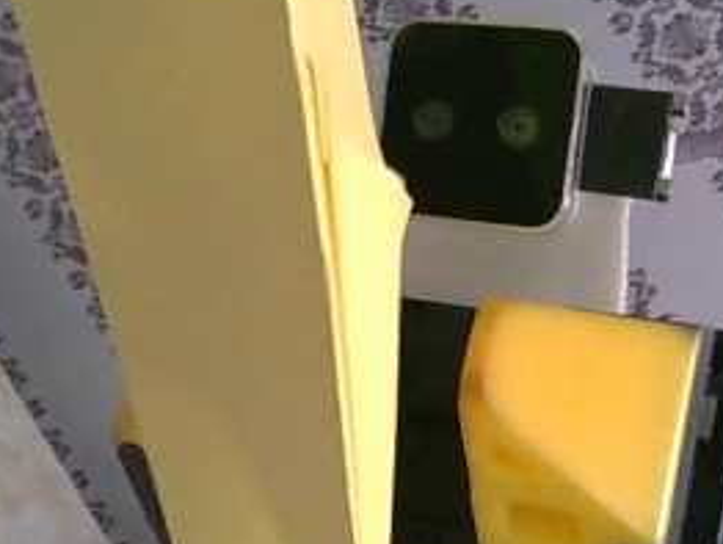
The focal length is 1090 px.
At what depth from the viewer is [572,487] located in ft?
0.447

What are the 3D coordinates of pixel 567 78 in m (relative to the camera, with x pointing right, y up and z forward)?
(0.042, 0.040, 0.227)

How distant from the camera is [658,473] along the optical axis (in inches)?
5.55

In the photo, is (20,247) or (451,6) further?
(20,247)

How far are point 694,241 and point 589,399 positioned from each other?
1.949 ft

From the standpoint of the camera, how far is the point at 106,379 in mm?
753

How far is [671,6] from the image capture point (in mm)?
694

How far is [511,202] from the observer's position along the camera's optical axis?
228 millimetres

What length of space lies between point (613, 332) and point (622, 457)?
0.016m

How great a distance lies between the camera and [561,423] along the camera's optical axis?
13.7 centimetres

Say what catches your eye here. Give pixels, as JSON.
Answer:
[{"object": "paper", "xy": [172, 64]}]

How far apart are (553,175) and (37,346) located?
0.599m

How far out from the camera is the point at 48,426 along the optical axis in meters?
0.762

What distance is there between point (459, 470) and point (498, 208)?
56 mm

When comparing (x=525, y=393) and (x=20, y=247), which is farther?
(x=20, y=247)

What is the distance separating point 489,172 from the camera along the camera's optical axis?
0.229m

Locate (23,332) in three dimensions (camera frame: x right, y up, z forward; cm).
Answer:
(-23.8, -4.3, 75.9)
